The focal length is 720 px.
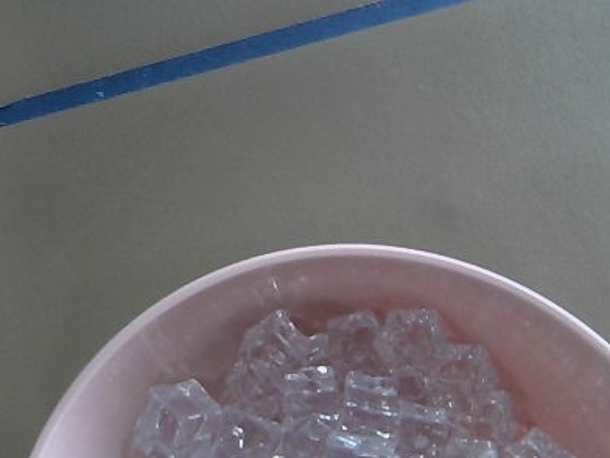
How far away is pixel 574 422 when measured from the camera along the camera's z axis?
25.3 cm

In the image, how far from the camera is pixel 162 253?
0.311 metres

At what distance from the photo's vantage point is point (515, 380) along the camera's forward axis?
26.5 centimetres

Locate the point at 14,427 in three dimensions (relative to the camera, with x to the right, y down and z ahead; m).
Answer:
(-0.126, 0.086, 0.308)

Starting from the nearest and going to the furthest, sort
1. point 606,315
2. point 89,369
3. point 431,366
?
point 89,369 < point 431,366 < point 606,315

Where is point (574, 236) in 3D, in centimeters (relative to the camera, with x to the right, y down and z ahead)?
(11.0, 0.2, 30.8)

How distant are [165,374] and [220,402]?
0.024 metres

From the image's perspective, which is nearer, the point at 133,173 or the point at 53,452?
the point at 53,452

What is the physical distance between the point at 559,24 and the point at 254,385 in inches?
7.76

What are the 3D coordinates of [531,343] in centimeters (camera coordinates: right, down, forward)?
(6.9, 3.5, 23.3)

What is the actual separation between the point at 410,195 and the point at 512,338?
87mm

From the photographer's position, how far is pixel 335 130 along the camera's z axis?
0.312 metres

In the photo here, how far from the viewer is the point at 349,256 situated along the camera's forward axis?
0.208m

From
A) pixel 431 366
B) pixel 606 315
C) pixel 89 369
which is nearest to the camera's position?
pixel 89 369

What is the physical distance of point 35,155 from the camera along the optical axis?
0.314 meters

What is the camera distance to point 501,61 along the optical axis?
31.3 cm

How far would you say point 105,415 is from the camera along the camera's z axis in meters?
0.232

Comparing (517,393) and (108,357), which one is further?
(517,393)

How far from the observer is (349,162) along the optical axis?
1.022ft

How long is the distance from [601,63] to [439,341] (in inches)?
5.58

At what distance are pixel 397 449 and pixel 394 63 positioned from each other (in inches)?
6.20

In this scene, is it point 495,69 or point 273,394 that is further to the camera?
point 495,69

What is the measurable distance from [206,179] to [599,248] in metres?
0.165
